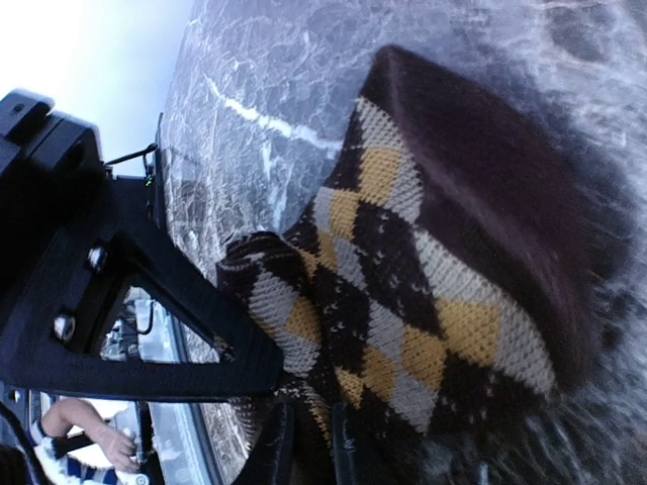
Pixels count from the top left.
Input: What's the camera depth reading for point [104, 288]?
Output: about 8.9 centimeters
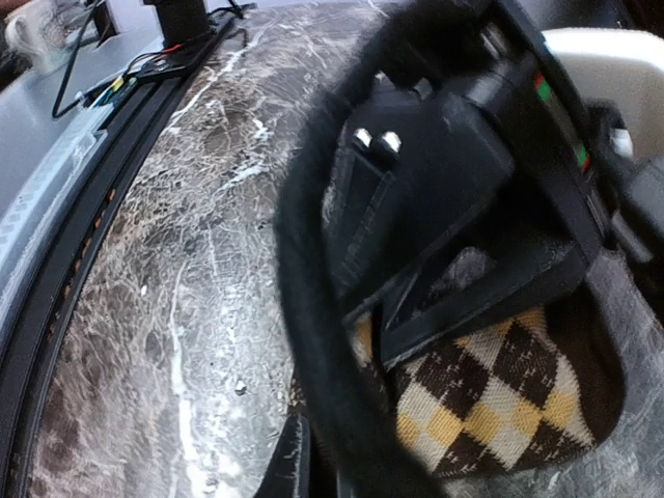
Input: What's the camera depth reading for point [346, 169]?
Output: about 11.3 centimeters
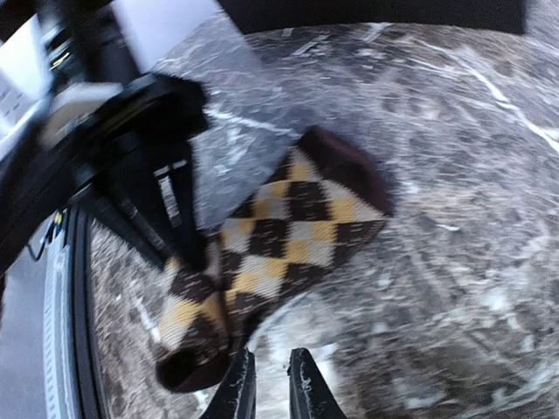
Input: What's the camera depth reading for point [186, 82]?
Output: about 13.7 centimeters
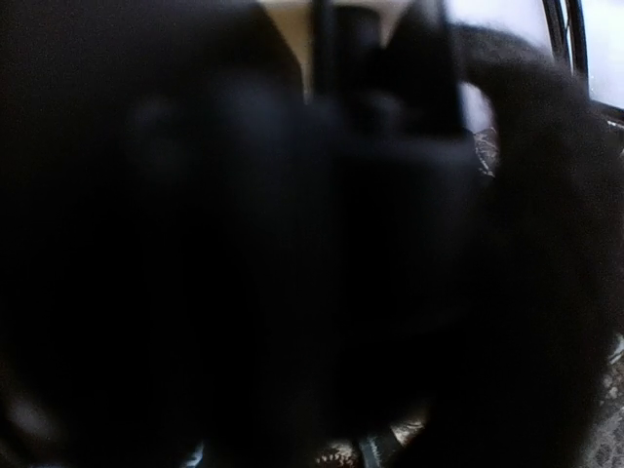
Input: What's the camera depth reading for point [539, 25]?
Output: about 47.5 centimeters
